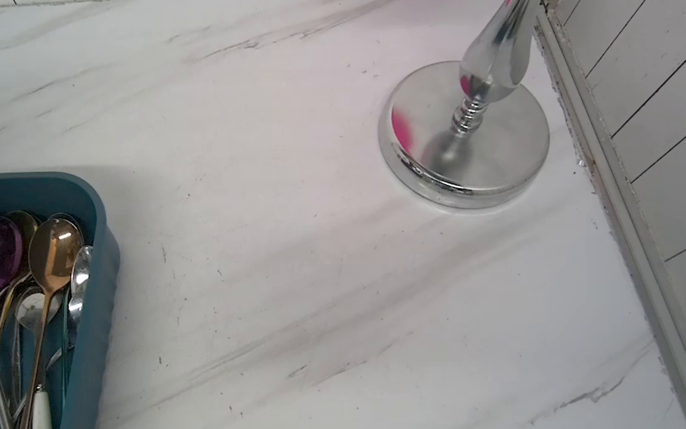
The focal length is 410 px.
- Please report the distance between the lens and the surface at 301,397. Give it in centimeters.
- 29.5 cm.
- How far is the surface at 327,31 from me, looking through this camera? Give it in centimeters.
- The depth is 48.9 cm.
- Could you estimate how far the surface at 469,100 is from the camera? Give it in centimeters.
- Looks like 37.8 cm.
- Find the distance between the surface at 330,255 and the camera. Give it in centimeters.
- Estimated at 35.4 cm.
- Checking: how far is the surface at 215,407 from my camera right now? Give it in centimeters.
- 28.4 cm, roughly.
